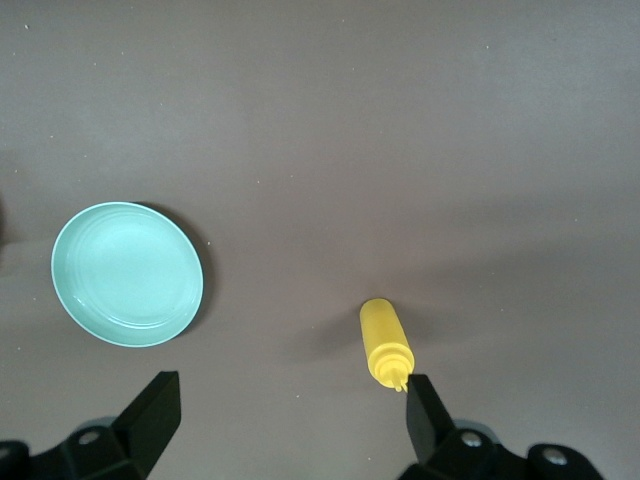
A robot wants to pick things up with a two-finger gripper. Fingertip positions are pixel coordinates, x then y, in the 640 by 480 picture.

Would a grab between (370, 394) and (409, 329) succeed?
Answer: Yes

